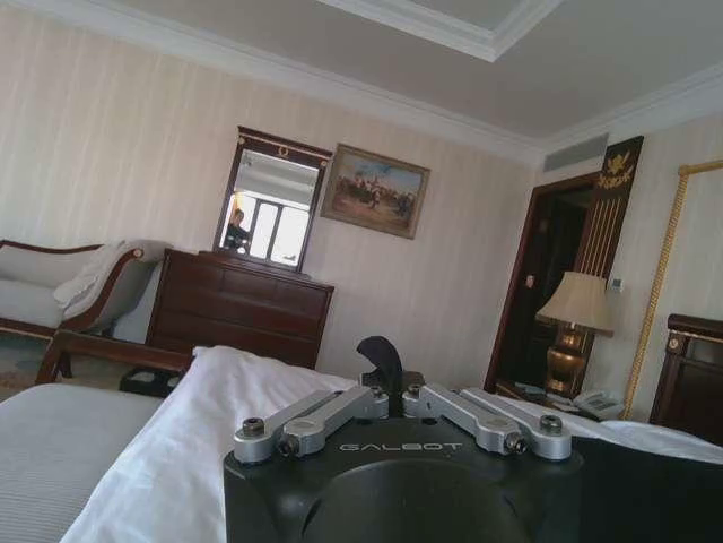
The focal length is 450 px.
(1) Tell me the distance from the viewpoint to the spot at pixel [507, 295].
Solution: 12.8 ft
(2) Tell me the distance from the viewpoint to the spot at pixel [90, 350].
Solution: 4.9 ft
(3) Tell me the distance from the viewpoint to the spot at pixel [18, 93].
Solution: 10.4 ft
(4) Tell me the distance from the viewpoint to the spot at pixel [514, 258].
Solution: 13.0 ft
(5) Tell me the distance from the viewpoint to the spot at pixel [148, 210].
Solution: 11.0 ft
